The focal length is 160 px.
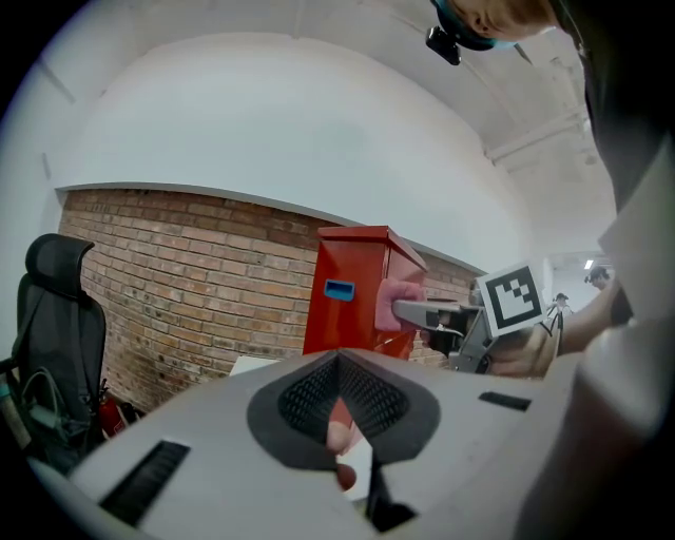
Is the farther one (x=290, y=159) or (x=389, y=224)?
(x=389, y=224)

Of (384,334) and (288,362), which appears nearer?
(288,362)

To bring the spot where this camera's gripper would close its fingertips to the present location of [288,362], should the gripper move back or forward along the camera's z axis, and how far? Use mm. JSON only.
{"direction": "back", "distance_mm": 19}

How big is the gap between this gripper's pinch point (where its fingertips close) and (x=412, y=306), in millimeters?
134

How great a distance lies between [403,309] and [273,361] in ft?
2.271

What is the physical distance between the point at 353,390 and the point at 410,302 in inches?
6.19

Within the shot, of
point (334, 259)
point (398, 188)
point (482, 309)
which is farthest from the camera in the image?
point (398, 188)

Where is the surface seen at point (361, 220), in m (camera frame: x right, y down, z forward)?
(0.105, -0.216, 0.660)

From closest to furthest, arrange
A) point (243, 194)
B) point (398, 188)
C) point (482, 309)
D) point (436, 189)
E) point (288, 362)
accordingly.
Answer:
point (288, 362) < point (482, 309) < point (243, 194) < point (398, 188) < point (436, 189)

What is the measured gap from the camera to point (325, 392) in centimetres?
8.7

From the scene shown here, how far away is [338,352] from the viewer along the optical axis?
105 millimetres

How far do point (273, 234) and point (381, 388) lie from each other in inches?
28.65

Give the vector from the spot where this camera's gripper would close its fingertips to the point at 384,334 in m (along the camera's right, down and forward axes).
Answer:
(0.090, 0.077, 0.197)

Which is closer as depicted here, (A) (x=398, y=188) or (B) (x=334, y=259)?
(B) (x=334, y=259)

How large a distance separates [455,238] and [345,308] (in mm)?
941

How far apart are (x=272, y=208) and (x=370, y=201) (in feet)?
1.477

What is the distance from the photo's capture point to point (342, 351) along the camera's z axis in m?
0.105

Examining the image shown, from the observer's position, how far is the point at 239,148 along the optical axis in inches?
19.94

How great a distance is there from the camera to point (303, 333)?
2.363 ft

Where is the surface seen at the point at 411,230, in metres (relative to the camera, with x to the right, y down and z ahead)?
(0.376, -0.205, 0.742)

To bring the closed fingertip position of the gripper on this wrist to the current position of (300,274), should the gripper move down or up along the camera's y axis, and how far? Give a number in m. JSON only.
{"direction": "up", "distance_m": 0.037}

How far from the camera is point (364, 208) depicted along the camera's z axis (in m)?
0.664

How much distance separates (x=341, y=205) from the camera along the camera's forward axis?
0.634 metres

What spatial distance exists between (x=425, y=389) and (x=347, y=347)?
0.853 feet

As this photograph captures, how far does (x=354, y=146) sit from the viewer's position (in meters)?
0.651

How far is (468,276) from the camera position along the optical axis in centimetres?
110.8

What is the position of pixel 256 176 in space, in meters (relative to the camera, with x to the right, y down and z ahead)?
(-0.313, -0.372, 0.534)
